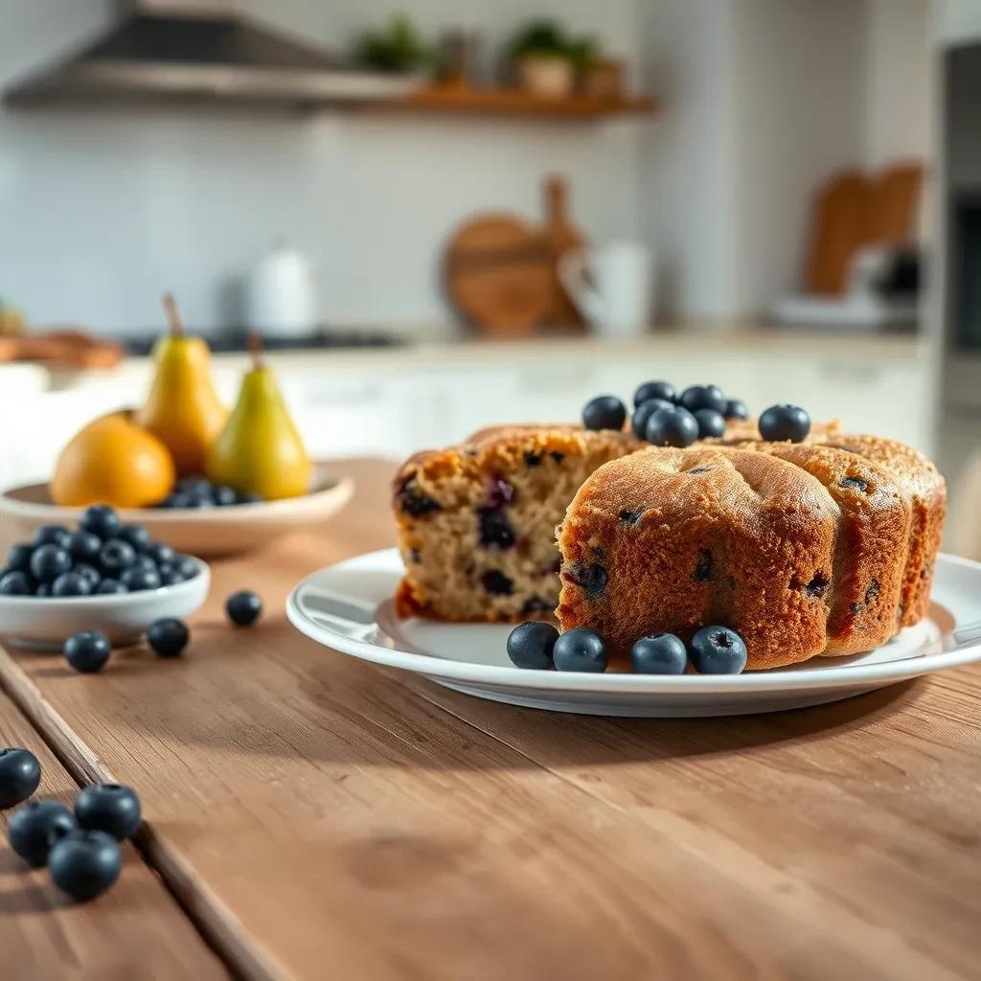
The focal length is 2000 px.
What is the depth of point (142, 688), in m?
0.867
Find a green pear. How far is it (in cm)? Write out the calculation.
Position in the image: (260, 443)
Edges: (254, 346), (266, 499)
Span in pixels = √((266 - 254)² + (499 - 346)²) = 153 px
True span ≈ 8.6 cm
Distance = focal length · true span / span in pixels = 2000 · 8.6 / 153 = 112.4 cm
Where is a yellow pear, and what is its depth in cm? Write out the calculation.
Position in the image: (184, 398)
Edges: (168, 293), (190, 472)
Span in pixels = √((190 - 168)² + (472 - 293)²) = 180 px
True span ≈ 10.3 cm
Distance = focal length · true span / span in pixels = 2000 · 10.3 / 180 = 114.4 cm
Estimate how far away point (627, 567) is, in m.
0.835
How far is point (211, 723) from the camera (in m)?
0.824
